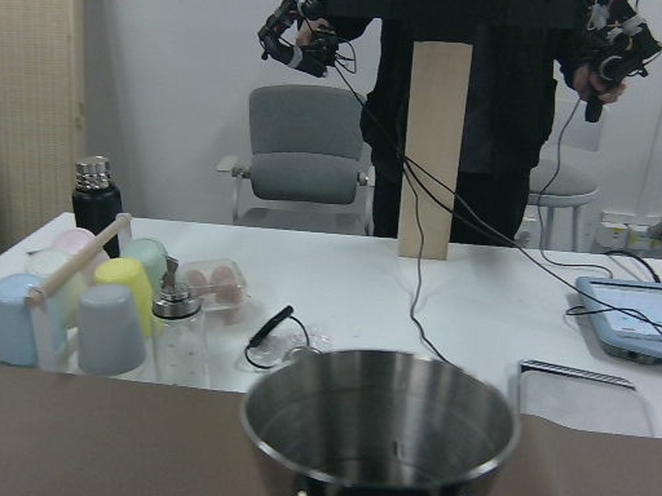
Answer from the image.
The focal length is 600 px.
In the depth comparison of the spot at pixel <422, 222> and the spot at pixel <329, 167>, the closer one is the spot at pixel <422, 222>.
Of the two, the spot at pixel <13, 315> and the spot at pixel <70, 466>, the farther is the spot at pixel <13, 315>.
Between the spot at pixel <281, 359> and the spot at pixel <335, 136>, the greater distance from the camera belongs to the spot at pixel <335, 136>.
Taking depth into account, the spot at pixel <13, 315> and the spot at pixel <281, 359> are 33.8 cm apart.
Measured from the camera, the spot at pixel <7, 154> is 216.6 cm away.
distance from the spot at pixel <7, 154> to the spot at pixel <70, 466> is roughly 200.5 cm
